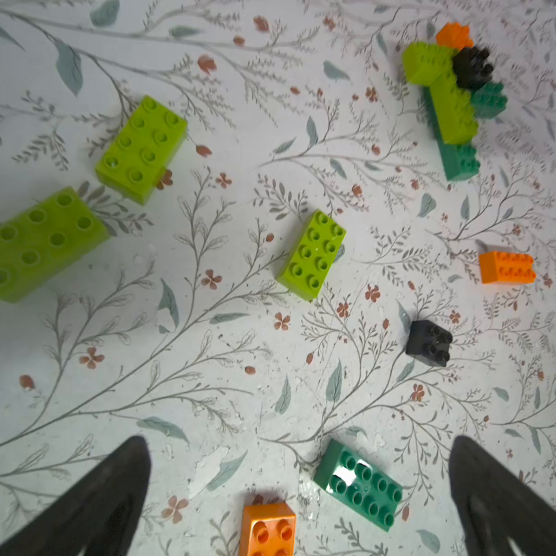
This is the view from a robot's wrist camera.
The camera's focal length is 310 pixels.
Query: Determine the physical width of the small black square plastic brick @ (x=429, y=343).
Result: I'd put it at 37 millimetres.
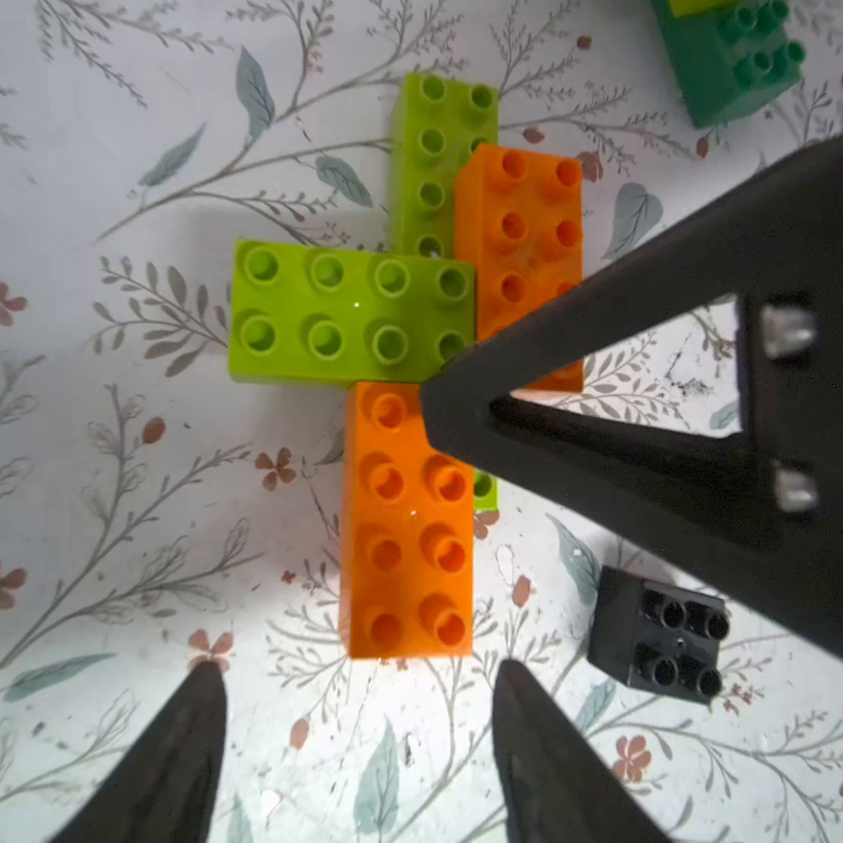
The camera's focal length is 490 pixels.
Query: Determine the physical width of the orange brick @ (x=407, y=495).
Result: I'd put it at 33 millimetres.
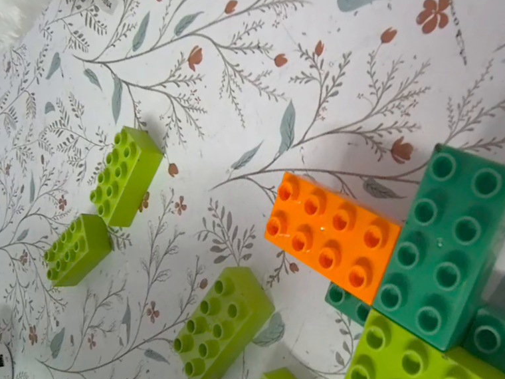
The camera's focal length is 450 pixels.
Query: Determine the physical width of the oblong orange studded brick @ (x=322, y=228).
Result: I'd put it at 32 millimetres.
